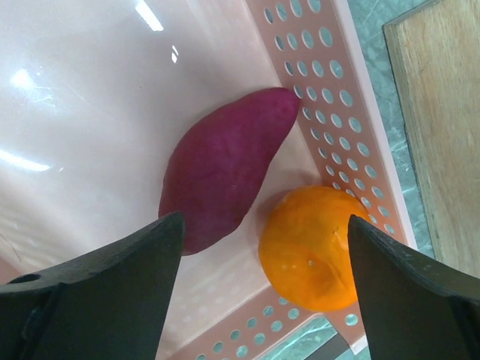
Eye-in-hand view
Give the horizontal offset in the image from the fingertips to the pink basket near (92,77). Answer in a sentence. -> It comes to 0.09 m left.
Camera view: the orange ball left or right of the gripper? Tell me briefly. -> Right, no doubt.
Forward distance along the tool axis, fingertips to the orange ball? Tell me briefly. -> About 0.01 m, forward only.
Tell me the distance from the camera to the pink basket. Tell me briefly. -> Approximately 0.17 m.
